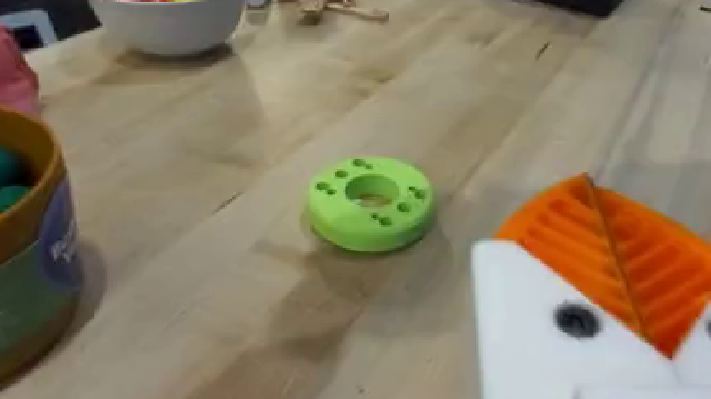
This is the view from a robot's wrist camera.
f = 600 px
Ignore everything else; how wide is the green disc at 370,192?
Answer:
8.5 cm.
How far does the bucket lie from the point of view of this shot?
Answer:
26.9 cm.
